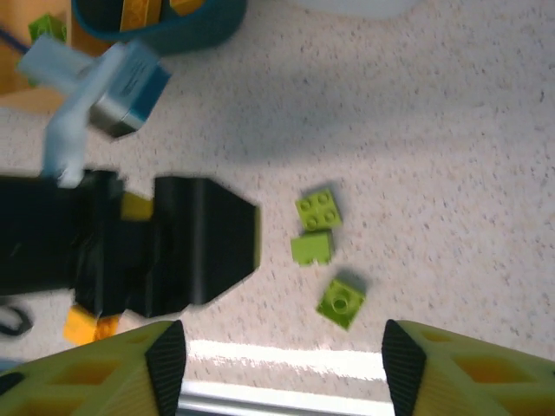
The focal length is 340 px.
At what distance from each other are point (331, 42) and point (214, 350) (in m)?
0.314

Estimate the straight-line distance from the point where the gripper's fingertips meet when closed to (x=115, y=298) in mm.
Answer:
79

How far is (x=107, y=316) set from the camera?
13.3cm

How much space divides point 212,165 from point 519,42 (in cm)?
28.3

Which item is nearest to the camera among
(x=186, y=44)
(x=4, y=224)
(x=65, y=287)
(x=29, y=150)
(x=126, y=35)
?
(x=4, y=224)

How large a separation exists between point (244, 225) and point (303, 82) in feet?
0.658

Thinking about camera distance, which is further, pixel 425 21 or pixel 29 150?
pixel 29 150

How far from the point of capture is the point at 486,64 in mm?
274

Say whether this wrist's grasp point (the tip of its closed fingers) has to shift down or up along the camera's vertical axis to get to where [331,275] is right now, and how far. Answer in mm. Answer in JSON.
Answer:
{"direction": "down", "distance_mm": 22}

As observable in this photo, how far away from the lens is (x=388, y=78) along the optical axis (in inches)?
11.64

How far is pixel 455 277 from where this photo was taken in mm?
275

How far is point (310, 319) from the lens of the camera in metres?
0.307

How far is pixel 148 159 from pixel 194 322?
0.177m

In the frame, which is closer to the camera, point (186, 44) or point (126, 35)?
point (126, 35)

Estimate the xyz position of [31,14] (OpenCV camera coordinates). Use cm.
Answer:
(-30.4, -24.3, 41.4)

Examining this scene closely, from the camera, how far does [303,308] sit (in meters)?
0.309

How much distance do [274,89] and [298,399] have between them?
11.43 inches

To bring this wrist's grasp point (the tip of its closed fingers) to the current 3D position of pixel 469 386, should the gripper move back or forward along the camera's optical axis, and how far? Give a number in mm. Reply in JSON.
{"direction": "back", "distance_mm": 35}

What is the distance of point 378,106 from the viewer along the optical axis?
29.7 centimetres

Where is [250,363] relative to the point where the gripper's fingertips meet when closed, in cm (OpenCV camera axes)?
(-2.9, 11.0, 22.8)

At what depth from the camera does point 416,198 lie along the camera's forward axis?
28.6 cm

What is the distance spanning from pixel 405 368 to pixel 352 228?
225 millimetres

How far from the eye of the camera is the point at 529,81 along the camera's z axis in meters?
0.265

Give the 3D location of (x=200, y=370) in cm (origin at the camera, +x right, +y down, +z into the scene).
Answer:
(-7.8, 15.8, 33.6)

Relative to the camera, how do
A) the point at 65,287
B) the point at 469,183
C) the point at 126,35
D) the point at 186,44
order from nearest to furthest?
the point at 65,287 < the point at 469,183 < the point at 126,35 < the point at 186,44

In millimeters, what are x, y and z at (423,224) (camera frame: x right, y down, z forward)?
(121, 11, 283)

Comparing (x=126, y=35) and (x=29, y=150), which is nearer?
(x=126, y=35)
